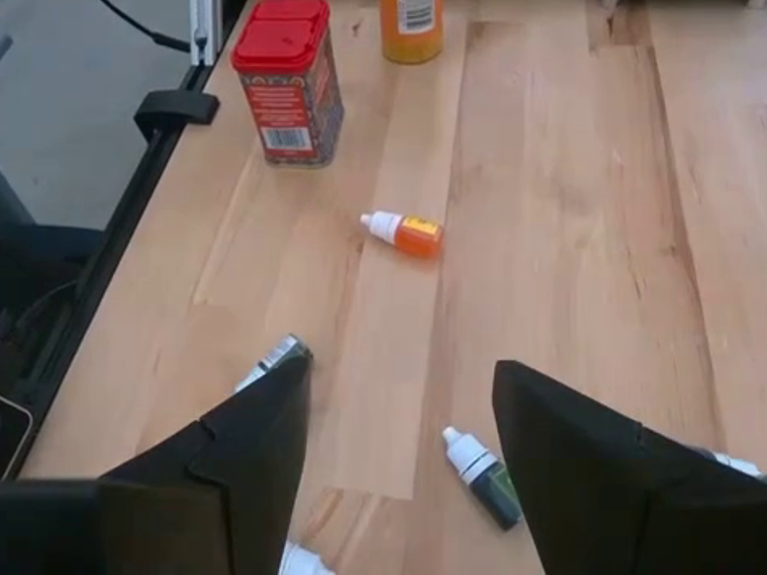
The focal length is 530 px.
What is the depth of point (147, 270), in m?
0.318
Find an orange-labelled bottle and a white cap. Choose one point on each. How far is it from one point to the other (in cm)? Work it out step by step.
Orange-labelled bottle: pixel (409, 233), depth ~ 29.6 cm
White cap: pixel (470, 456), depth ~ 23.1 cm
Gap in the image plane ~ 10.7 cm
Depth gap = 29.6 - 23.1 = 6.5 cm
Straight-line distance = sqrt(gap in the image plane**2 + depth gap**2) = sqrt(10.7**2 + 6.5**2) = 12.5 cm
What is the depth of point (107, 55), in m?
1.825
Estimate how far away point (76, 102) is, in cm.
170.2
